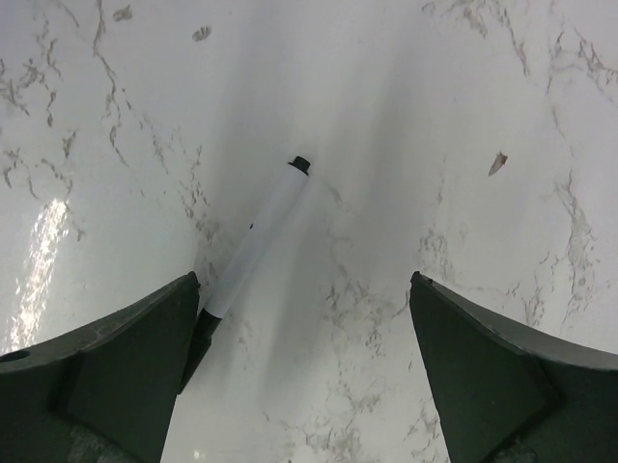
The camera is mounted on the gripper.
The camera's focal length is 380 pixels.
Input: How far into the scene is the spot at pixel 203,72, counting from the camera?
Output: around 14.6 cm
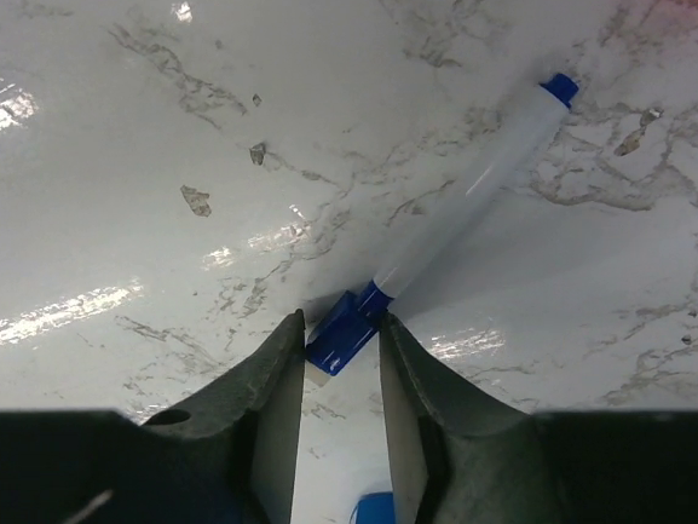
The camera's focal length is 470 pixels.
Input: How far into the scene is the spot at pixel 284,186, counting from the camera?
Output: around 13.6 cm
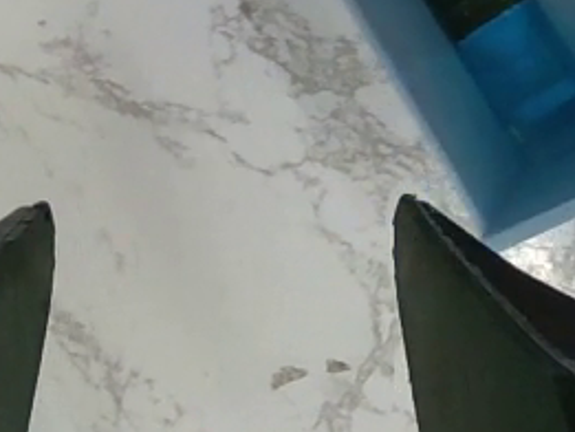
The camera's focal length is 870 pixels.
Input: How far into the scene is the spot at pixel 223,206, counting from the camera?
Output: around 32.9 cm
